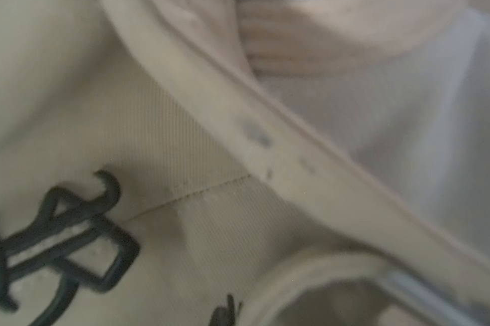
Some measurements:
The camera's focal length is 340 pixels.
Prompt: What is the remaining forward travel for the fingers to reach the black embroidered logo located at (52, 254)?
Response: 1.7cm

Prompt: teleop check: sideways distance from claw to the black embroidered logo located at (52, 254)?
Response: left: 6.0cm

